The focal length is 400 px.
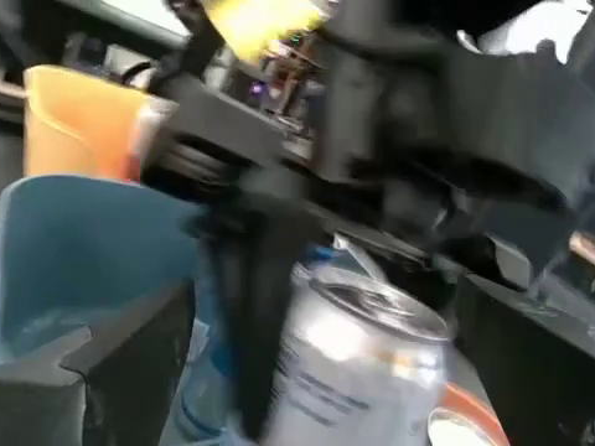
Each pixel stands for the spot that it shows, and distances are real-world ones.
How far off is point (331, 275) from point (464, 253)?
0.085 metres

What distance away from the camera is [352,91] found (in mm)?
167

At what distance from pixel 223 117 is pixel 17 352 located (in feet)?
0.805

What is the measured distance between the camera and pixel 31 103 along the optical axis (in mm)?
352

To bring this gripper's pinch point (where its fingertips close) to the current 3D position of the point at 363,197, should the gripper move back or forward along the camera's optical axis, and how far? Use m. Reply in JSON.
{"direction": "forward", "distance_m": 0.050}

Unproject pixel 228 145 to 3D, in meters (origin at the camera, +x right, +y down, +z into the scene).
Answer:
(-0.021, -0.023, 0.121)

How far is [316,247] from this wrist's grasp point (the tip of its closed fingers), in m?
0.026

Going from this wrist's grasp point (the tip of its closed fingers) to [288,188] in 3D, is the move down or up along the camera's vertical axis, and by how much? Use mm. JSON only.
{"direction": "up", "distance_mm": 30}

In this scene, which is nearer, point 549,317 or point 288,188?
point 549,317

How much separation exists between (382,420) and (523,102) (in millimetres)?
104

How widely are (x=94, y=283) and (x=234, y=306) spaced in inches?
8.74

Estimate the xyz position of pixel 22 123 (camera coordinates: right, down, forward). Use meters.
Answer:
(-0.377, -0.137, 0.536)

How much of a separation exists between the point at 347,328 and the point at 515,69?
9.5cm

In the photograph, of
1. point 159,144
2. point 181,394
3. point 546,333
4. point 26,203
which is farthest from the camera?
point 181,394

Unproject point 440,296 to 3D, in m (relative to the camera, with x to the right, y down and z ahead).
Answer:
(0.063, 0.032, 0.179)

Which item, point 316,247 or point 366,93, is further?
point 366,93

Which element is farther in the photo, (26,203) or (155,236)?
(155,236)

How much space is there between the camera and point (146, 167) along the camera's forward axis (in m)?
0.136

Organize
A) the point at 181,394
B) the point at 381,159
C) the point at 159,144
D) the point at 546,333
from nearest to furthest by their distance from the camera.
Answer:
1. the point at 546,333
2. the point at 159,144
3. the point at 381,159
4. the point at 181,394

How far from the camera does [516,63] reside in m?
0.126

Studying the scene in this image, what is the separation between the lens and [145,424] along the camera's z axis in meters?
0.078

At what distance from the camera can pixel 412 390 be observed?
12.1 centimetres

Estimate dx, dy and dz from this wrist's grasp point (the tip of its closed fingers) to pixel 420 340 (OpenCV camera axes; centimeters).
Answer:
(3.1, 1.6, 1.4)

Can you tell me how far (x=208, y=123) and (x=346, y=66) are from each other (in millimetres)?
81

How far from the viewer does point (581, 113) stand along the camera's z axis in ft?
0.419

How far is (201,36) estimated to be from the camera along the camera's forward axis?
0.522 meters

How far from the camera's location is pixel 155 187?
145mm
